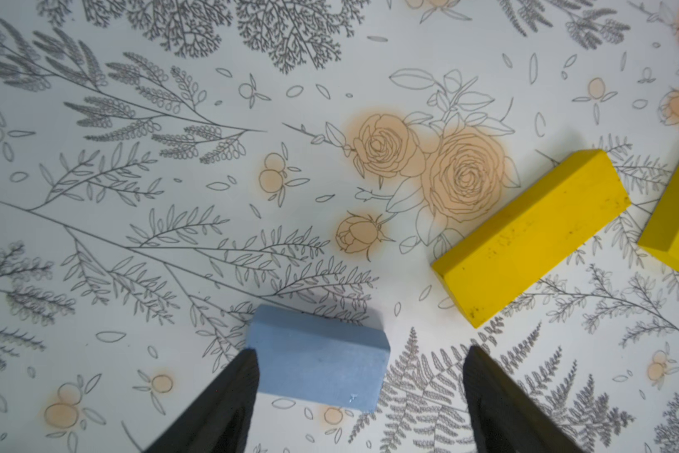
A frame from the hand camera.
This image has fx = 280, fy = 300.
### How far apart are the fingertips and the light blue block at pixel [320, 360]? Round it. Reply in plain English.
0.03 metres in a straight line.

